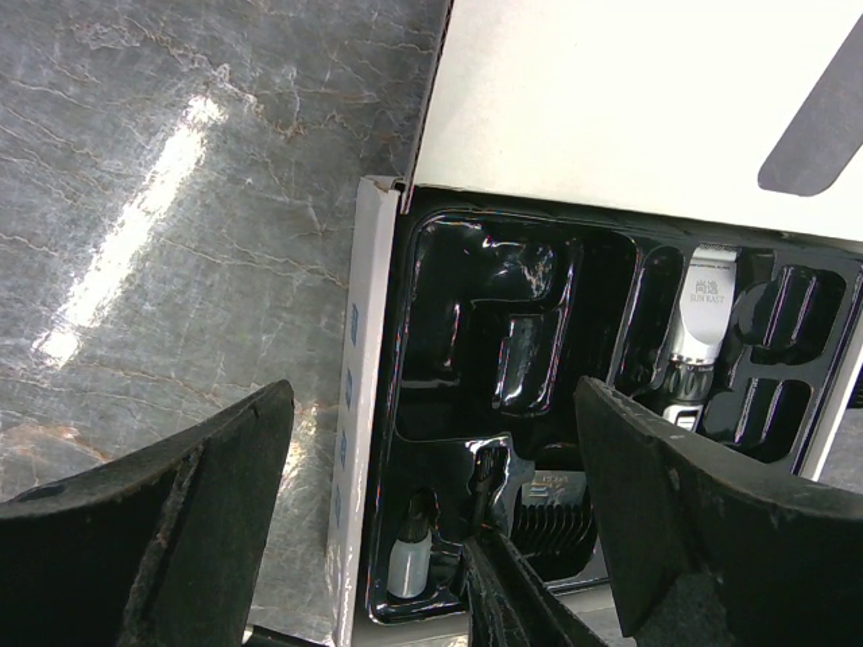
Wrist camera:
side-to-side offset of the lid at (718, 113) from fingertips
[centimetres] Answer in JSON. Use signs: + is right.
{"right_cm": 10.2}
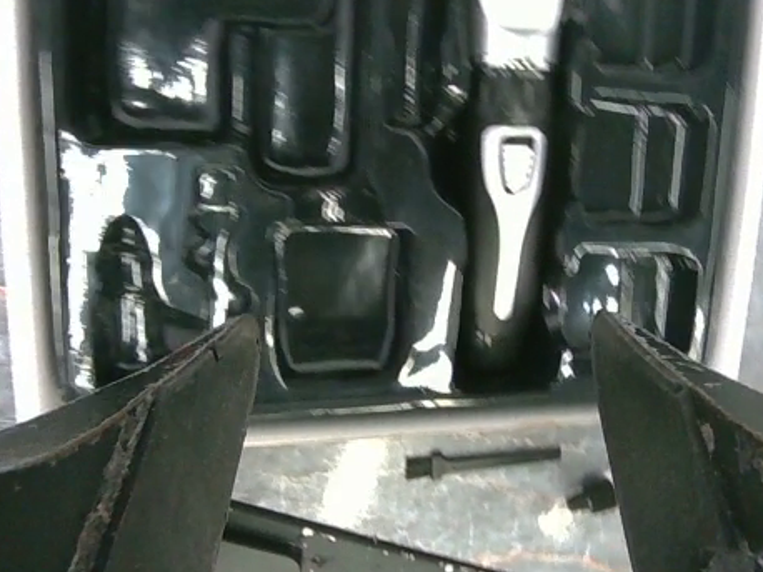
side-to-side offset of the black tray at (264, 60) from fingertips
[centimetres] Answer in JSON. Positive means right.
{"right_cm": -6.2}
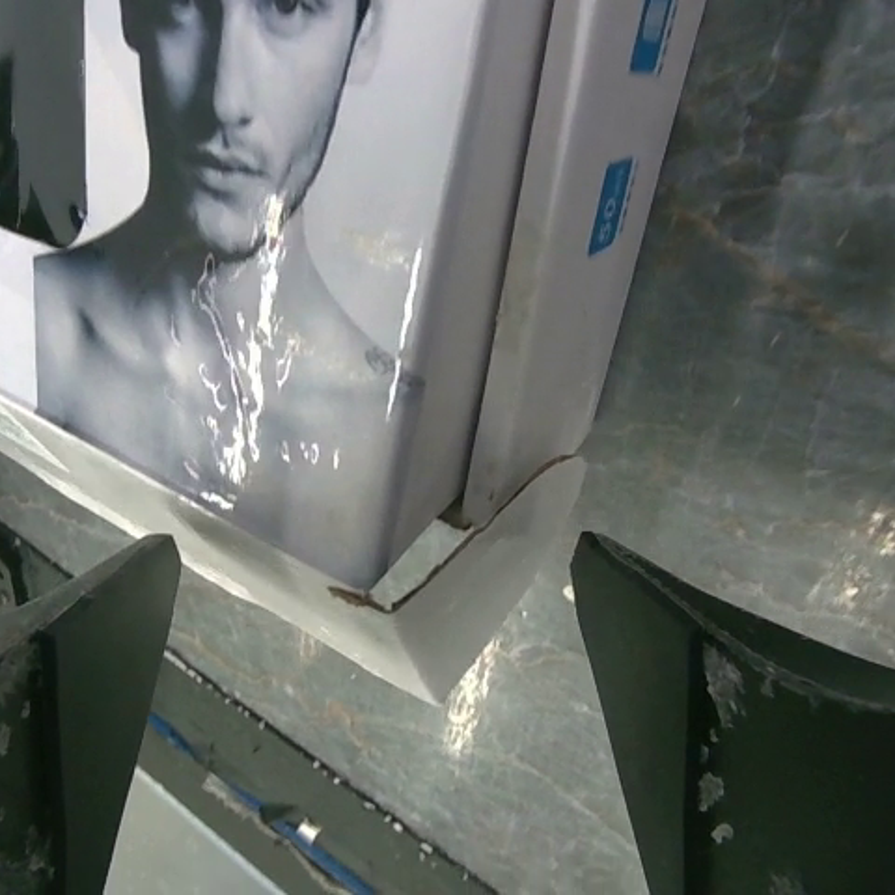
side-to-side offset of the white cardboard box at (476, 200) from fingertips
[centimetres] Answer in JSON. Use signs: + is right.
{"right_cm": 1.4}
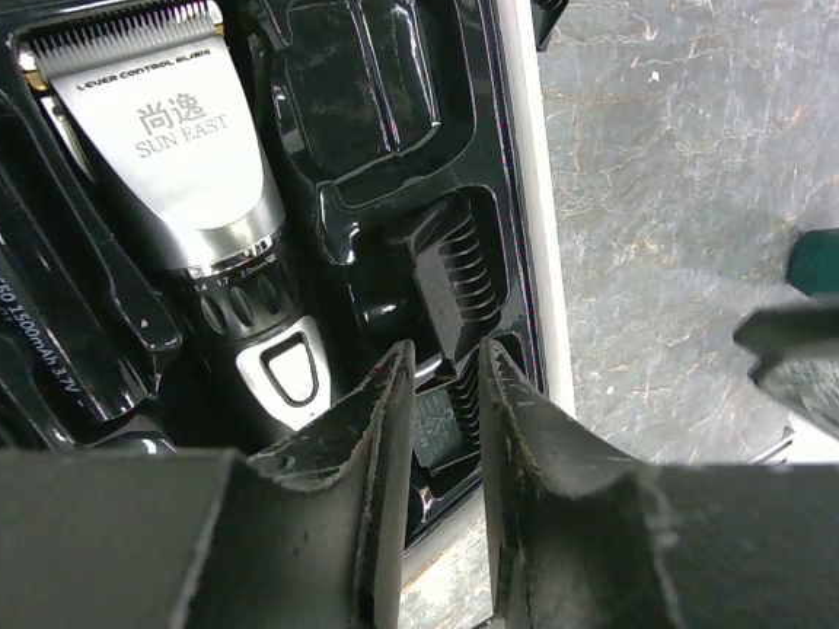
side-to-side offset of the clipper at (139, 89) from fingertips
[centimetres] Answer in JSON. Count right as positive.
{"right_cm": -6.9}
